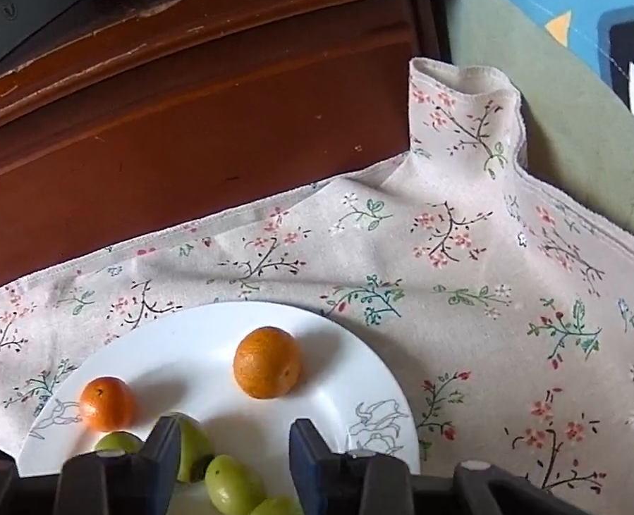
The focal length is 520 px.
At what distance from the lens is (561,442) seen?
0.21 meters

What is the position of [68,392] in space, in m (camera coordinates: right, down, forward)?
(-0.139, 0.075, 0.264)

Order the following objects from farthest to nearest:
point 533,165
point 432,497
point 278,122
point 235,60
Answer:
point 278,122 → point 235,60 → point 533,165 → point 432,497

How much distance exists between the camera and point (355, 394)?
0.780ft

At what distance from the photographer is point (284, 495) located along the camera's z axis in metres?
0.21

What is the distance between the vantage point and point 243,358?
244 mm

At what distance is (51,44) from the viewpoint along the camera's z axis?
271mm

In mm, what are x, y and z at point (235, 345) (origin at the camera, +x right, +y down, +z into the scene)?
(-43, 47, 276)

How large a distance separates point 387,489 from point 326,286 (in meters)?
0.22

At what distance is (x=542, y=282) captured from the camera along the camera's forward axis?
0.891 feet

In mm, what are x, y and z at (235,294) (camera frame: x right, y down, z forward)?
(-47, 21, 302)

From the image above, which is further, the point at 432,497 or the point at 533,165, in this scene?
the point at 533,165

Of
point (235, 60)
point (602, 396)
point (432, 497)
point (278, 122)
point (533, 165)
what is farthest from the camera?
point (278, 122)

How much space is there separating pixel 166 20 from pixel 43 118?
0.334 feet

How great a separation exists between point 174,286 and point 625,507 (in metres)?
0.28

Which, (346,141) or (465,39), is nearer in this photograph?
(465,39)

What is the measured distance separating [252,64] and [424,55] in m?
0.11

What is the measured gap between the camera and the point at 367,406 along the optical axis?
231 mm

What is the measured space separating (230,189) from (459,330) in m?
0.18

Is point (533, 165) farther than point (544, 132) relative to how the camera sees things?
Yes

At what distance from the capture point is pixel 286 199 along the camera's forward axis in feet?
1.19

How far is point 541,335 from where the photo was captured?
247 mm

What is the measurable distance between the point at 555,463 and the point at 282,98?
0.832 ft
